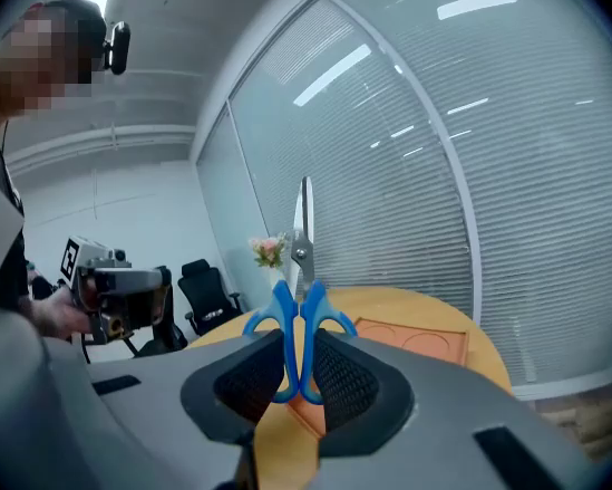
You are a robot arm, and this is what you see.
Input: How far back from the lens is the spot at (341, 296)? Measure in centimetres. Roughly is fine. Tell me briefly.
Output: The depth of the spot at (341, 296) is 74 centimetres.
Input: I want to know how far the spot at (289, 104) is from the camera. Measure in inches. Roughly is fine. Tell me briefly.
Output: The z-distance from the camera to the spot at (289, 104) is 30 inches.
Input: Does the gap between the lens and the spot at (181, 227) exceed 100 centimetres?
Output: yes
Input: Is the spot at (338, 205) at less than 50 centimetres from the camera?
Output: no
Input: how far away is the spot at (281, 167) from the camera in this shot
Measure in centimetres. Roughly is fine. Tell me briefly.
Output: The distance from the camera to the spot at (281, 167) is 93 centimetres.
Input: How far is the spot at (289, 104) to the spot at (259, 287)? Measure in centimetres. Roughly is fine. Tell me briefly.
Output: The Euclidean distance from the spot at (289, 104) to the spot at (259, 287) measures 141 centimetres.
